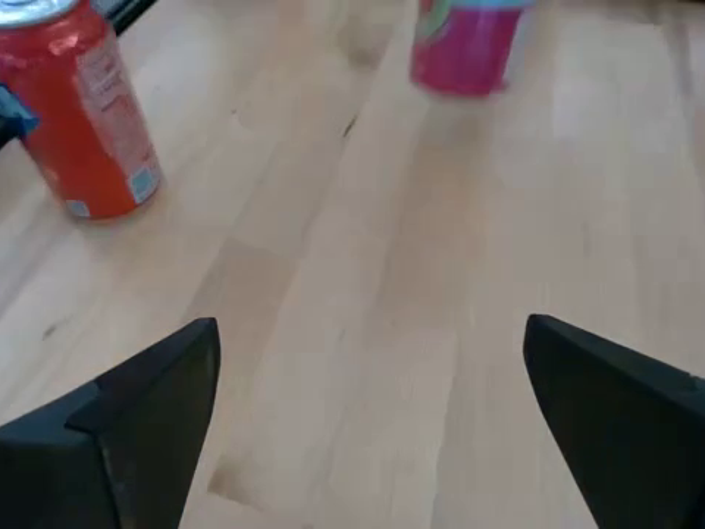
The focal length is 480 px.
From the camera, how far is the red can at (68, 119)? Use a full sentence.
Measured from the camera, the red can at (68, 119) is 21.6 centimetres away.

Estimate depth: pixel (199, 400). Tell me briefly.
In camera coordinates, pixel (199, 400) has a depth of 9.1 centimetres.

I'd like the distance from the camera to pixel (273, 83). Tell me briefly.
The camera is separated from pixel (273, 83) by 37.0 centimetres.

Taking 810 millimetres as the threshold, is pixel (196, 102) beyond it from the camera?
no

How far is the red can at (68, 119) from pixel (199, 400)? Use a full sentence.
In the real scene, the red can at (68, 119) and pixel (199, 400) are separated by 19.0 centimetres, point to point.

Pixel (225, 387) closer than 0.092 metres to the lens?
no

